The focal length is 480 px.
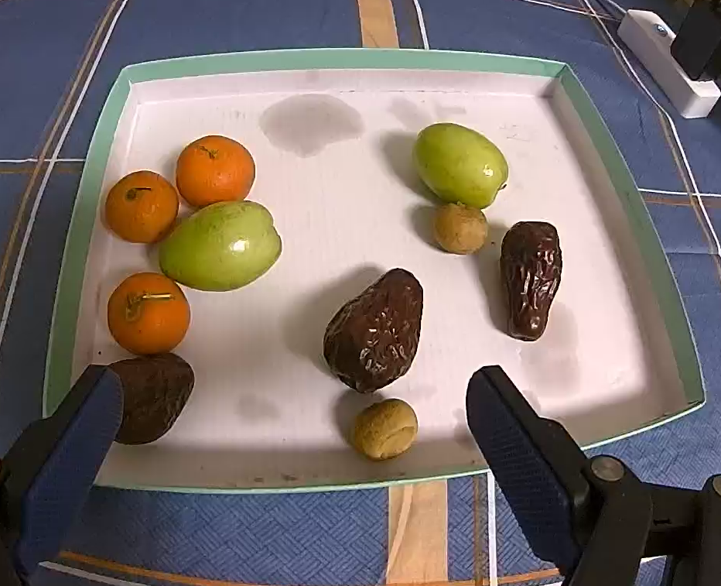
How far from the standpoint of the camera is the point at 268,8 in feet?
1.000

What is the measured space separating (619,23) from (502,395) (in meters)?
0.459

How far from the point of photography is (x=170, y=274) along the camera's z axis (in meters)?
0.188

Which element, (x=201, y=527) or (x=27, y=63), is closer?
(x=201, y=527)

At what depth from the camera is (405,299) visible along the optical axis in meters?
0.194

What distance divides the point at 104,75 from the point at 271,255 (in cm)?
20.1

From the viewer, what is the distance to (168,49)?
0.913 feet

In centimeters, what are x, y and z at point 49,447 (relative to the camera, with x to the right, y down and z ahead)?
(-5.5, 3.0, 6.9)

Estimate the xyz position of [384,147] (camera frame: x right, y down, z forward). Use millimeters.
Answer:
(14, -81, 258)

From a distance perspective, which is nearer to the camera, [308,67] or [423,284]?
[423,284]

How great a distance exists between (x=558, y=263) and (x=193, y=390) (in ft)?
0.566

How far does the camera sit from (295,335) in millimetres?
207

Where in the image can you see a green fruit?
(218, 245)

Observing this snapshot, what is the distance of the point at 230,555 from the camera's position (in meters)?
0.165

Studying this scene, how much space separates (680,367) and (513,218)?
0.124 m

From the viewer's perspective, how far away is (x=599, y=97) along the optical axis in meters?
0.305

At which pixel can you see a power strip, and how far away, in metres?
(670, 77), 0.319 metres

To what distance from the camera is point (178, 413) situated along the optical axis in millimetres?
174
